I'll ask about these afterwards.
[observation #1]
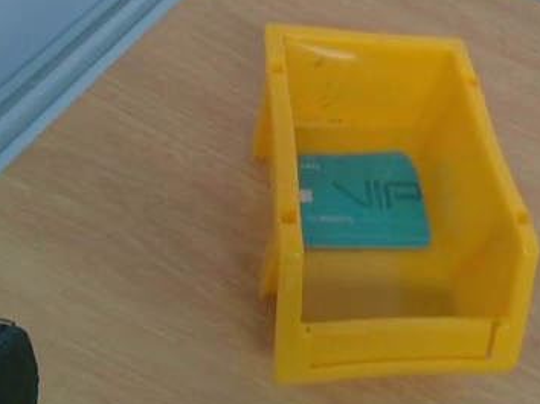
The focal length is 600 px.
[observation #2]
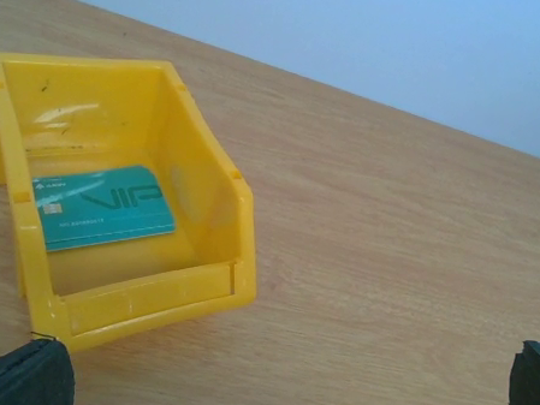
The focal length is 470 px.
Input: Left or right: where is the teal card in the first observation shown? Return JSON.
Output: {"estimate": "right"}
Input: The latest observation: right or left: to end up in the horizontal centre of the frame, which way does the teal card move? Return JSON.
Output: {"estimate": "right"}
